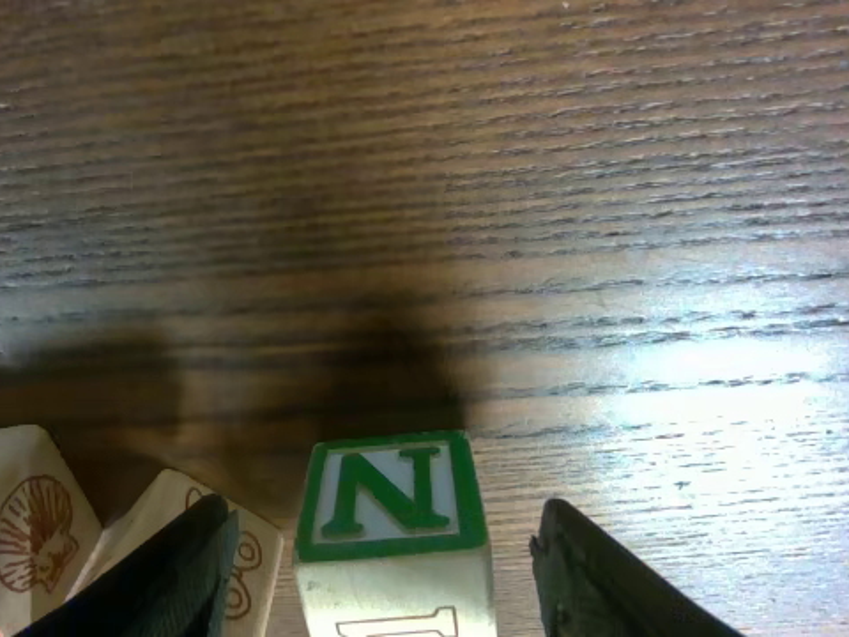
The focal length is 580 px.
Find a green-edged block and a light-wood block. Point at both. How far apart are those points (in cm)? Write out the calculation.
Green-edged block: pixel (393, 498), depth ≈ 9.1 cm
Light-wood block: pixel (393, 540), depth ≈ 8.4 cm
Difference across the image ≈ 0.4 cm
Depth difference = 9.1 − 8.4 = 0.7 cm
Straight-line distance = √(difference across the image² + depth difference²) = √(0.4² + 0.7²) = 0.8 cm
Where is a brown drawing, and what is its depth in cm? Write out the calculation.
Location: (36, 545)
Edges: (35, 476), (35, 584)
Size in pixels = 584 − 476 = 108 px
Real size ≈ 1.8 cm
Distance from the camera = focal length × real size ÷ size in pixels = 580 × 1.8 ÷ 108 = 9.7 cm
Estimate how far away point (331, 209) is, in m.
0.09
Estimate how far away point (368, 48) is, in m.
0.08
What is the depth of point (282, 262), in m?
0.10
